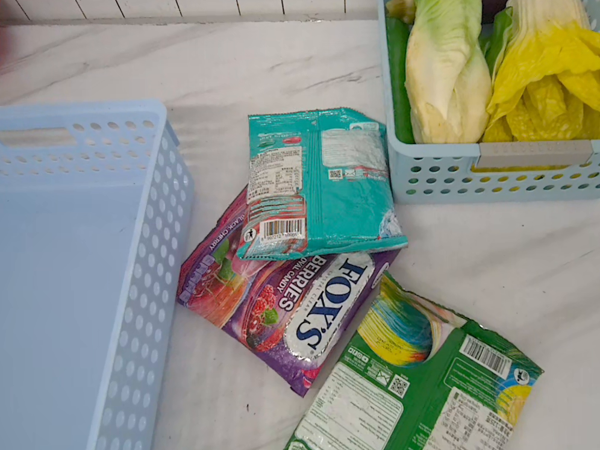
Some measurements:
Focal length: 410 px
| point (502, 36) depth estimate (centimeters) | 37 |
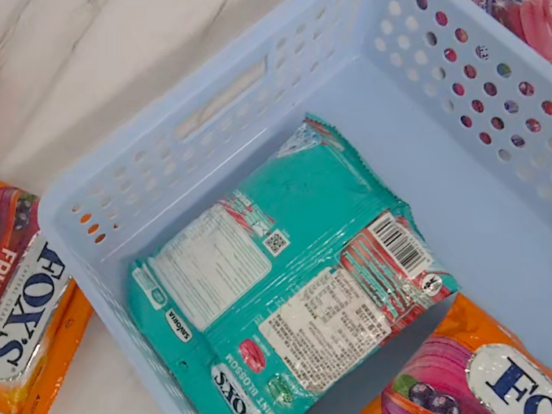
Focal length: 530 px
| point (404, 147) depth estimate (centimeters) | 38 |
